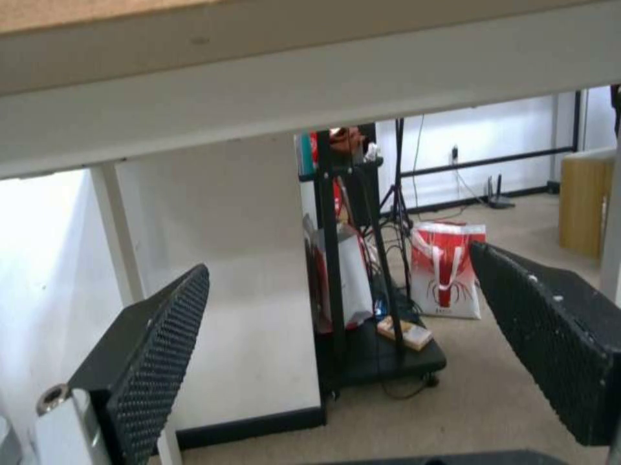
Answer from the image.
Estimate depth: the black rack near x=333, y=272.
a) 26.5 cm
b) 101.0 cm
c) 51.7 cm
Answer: b) 101.0 cm
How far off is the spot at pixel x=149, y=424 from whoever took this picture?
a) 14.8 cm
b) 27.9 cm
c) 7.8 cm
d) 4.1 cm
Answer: c) 7.8 cm
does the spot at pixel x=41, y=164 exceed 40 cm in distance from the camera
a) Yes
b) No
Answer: b) No
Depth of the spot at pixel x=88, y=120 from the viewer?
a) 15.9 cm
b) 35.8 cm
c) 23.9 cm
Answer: c) 23.9 cm
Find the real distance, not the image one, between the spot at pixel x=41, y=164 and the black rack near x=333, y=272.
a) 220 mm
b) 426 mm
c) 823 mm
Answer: c) 823 mm
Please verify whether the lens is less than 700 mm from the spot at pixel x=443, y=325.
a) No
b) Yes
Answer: a) No
